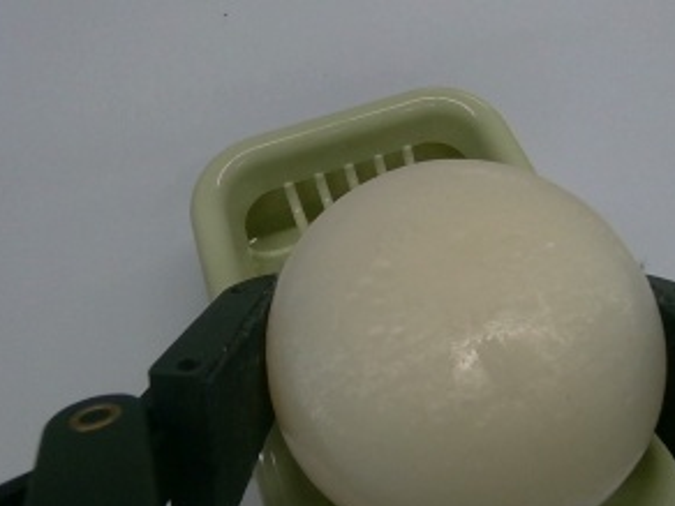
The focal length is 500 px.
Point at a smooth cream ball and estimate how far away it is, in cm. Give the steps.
Position in the image: (465, 343)
Edges: (269, 356), (664, 356)
Span in pixels = 664 − 269 = 395 px
Actual span ≈ 6.0 cm
Depth = focal length × actual span / span in pixels = 500 × 6.0 / 395 = 7.6 cm
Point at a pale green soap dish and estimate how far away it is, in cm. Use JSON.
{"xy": [285, 172], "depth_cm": 13.4}
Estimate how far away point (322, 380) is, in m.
0.072
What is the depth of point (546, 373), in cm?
6.8
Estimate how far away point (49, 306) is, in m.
0.146
